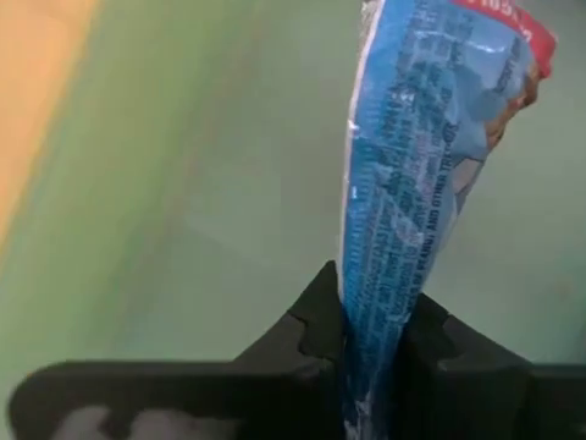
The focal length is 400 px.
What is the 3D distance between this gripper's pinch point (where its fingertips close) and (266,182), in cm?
6.0

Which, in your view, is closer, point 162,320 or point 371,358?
point 371,358

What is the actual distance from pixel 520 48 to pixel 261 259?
119 mm

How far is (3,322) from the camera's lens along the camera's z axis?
175 mm

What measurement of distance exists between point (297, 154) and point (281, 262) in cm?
4.2

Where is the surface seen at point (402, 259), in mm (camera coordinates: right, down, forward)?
(17, 6, 61)

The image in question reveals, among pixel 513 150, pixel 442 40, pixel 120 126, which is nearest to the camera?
pixel 442 40

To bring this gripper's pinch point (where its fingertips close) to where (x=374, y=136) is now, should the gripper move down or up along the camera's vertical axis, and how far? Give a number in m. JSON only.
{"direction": "up", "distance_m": 0.030}

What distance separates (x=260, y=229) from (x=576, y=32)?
0.131 metres

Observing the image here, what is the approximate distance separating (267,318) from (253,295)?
11 mm

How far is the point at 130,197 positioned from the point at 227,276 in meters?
0.050

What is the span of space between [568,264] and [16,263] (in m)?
0.218

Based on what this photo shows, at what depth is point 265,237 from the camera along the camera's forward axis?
6.06 inches

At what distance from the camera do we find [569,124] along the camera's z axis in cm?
13.1

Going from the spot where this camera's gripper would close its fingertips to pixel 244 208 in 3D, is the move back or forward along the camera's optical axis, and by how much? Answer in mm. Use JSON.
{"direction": "forward", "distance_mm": 45}

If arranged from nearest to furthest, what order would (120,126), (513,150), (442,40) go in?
(442,40) < (513,150) < (120,126)

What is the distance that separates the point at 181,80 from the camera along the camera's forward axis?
0.151m

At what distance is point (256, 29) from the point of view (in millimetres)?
142

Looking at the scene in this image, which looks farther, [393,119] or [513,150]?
[513,150]

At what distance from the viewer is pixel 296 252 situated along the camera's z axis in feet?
0.502

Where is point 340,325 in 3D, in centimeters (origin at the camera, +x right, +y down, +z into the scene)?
(0.8, 1.9, 7.0)

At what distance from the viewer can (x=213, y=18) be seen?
5.77 inches

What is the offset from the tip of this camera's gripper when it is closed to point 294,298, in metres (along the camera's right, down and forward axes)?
(-0.017, 0.013, 0.046)

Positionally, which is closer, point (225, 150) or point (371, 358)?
point (371, 358)

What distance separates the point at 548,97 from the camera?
13.1 centimetres

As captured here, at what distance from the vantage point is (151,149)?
0.513ft

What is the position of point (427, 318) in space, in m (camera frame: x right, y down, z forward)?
(0.025, 0.018, 0.070)
